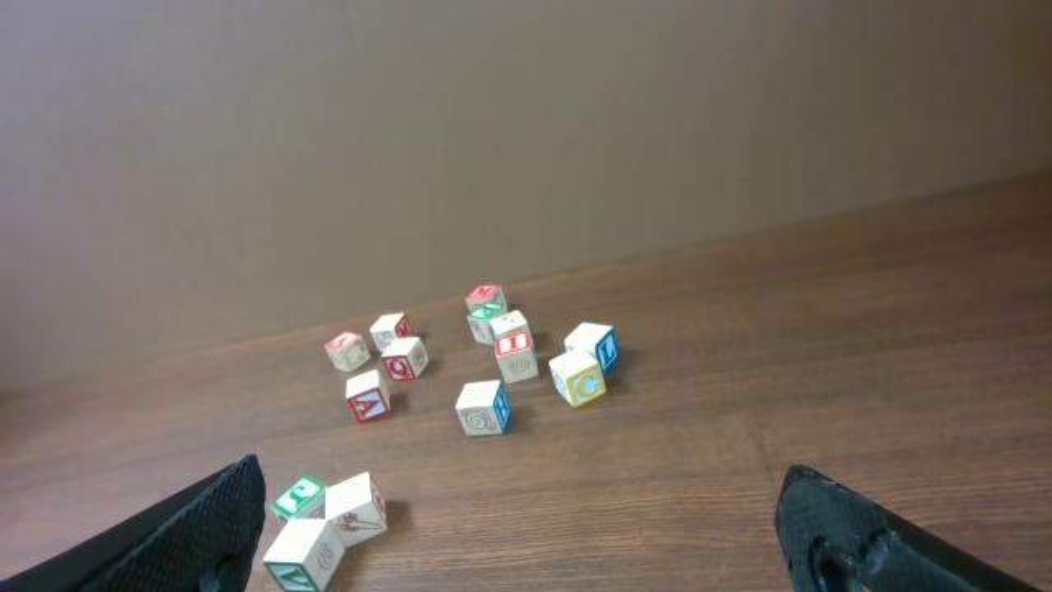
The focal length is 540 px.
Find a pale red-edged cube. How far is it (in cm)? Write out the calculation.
Pixel: (403, 356)
Edge pixels: (386, 366), (425, 351)
Size in pixels = √((425 - 386)² + (366 - 351)²) = 42 px
True size ≈ 3.8 cm
Depth = focal length · true size / size in pixels = 540 · 3.8 / 42 = 48.9 cm
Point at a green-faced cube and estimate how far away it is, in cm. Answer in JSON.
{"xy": [301, 502], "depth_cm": 34.8}
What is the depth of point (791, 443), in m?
0.32
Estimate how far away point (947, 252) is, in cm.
45.3
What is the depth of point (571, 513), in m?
0.32
